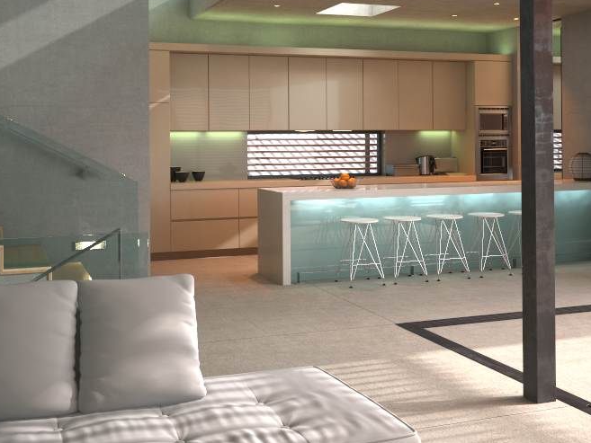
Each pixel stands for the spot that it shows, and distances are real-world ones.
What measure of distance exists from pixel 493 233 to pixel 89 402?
646cm

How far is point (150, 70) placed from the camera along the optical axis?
9171mm

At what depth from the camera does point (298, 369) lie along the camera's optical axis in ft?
12.0

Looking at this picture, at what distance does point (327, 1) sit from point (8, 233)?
15.0 feet

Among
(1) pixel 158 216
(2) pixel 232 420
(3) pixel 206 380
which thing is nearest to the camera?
(2) pixel 232 420

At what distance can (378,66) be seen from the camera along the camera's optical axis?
10.4 meters

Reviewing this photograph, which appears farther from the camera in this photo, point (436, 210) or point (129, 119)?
point (436, 210)

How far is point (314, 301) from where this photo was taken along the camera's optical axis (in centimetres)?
705

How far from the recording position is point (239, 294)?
291 inches

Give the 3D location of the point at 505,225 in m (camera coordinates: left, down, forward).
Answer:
(-2.32, 0.04, 8.85)

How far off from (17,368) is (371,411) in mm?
1305

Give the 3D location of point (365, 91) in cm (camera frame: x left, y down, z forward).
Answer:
(-93, -172, 1040)

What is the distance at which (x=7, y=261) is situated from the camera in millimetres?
3627

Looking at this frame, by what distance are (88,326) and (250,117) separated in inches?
275

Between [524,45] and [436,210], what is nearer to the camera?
[524,45]

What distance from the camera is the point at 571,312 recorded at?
6.61 meters

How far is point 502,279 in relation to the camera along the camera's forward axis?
26.4 ft

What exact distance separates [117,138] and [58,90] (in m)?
0.66

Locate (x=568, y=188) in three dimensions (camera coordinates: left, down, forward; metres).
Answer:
(-3.04, -0.37, 8.89)

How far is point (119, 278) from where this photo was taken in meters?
3.81

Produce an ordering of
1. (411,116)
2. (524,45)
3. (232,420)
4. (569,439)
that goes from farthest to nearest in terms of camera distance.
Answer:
1. (411,116)
2. (524,45)
3. (569,439)
4. (232,420)

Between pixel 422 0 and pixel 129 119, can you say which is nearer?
pixel 129 119

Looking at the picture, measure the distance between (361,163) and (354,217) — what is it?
2993 mm
